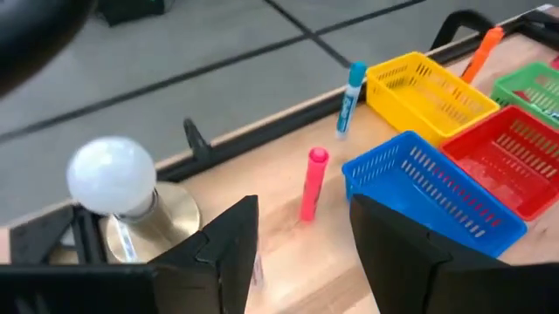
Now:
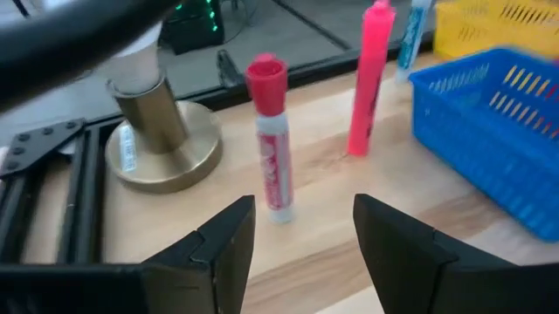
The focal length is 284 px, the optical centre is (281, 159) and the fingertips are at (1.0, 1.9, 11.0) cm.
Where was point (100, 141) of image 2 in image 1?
[94, 225]
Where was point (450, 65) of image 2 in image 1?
[369, 153]
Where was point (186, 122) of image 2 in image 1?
[170, 208]
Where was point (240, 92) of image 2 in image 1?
[208, 160]
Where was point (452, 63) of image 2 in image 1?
[373, 152]
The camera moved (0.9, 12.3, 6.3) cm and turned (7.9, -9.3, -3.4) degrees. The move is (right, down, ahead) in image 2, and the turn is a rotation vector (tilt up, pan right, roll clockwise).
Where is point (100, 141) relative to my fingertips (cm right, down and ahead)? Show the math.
Same point in image 1: (94, 225)
Lens distortion: small
With the camera's turn undone = (94, 225) rotated by (-7.9, 9.3, 3.4) degrees = (144, 250)
Parallax in y = 250 - 141 = 109 px
Pixels from centre = 250 - 159 = 91 px
Depth = (focal length × move down - pixels from centre × move ahead) / parallax = (284 × 12.3 - 91 × 6.3) / 109 = (3493.2 - 573.3) / 109 = 2919.9 / 109 = 26.8 cm
Right of the camera = (x - centre x) × depth / focal length = (100 - 281) × 26.8 / 284 = -17.1 cm
Down from the camera = (y - centre y) × depth / focal length = (141 - 159) × 26.8 / 284 = -1.7 cm
From the fingertips = (right, down, depth) - fingertips = (-17.1, -1.7, 26.8) - (1.0, 1.9, 11.0) = (-18.1, -3.6, 15.8) cm
Between the fingers? no
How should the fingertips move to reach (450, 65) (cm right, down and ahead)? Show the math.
Same point in image 1: (369, 153)
Lens distortion: small
With the camera's turn undone = (369, 153) rotated by (-7.9, 9.3, 3.4) degrees = (423, 200)
Parallax in y = 200 - 65 = 135 px
Pixels from centre = 200 - 159 = 41 px
Depth = (focal length × move down - pixels from centre × move ahead) / parallax = (284 × 12.3 - 41 × 6.3) / 135 = (3493.2 - 258.3) / 135 = 3234.9 / 135 = 24.0 cm
Right of the camera ≈ 14.5 cm
Down from the camera ≈ -8.0 cm
From the fingertips = (right, down, depth) - fingertips = (14.5, -8.0, 24.0) - (1.0, 1.9, 11.0) = (13.5, -9.9, 13.0) cm
Between the fingers? no
